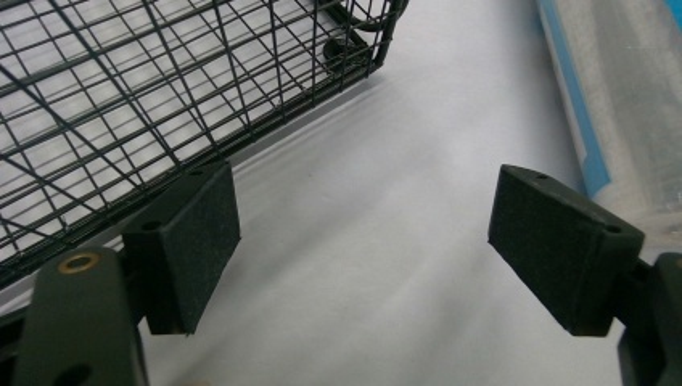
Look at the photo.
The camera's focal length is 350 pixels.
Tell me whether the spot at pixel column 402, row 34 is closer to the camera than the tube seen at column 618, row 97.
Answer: no
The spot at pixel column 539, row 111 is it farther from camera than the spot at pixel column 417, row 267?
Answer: yes
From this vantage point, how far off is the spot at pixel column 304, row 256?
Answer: approx. 11.4 centimetres
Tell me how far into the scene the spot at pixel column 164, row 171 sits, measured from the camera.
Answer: approx. 12.1 centimetres
